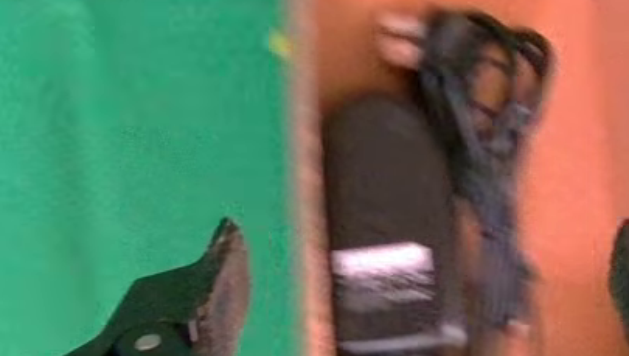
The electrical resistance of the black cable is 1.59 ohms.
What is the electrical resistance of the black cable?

The electrical resistance of the black cable is 1.59 ohms.

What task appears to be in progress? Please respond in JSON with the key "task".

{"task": "apparently handling dark items, including a bundled cable, perhaps to pick one up or after setting one down"}

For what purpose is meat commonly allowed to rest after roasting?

Meat is commonly rested after roasting so that it retains more of its juices when it is carved.

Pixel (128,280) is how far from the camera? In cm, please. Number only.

25.7

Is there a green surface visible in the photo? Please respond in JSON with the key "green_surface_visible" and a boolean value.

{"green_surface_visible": true}

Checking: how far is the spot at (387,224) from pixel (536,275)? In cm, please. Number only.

9.3

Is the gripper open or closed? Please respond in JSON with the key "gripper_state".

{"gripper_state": "open"}

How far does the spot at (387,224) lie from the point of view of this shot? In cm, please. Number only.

26.7

